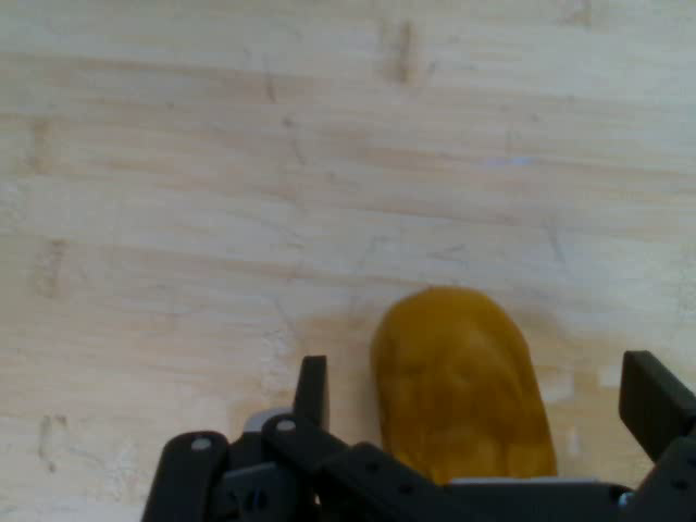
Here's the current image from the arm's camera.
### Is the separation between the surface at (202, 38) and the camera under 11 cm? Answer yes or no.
No

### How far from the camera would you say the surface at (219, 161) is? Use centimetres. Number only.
25.4

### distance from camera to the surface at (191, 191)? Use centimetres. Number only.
25.4

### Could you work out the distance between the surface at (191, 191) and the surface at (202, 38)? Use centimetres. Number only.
6.1

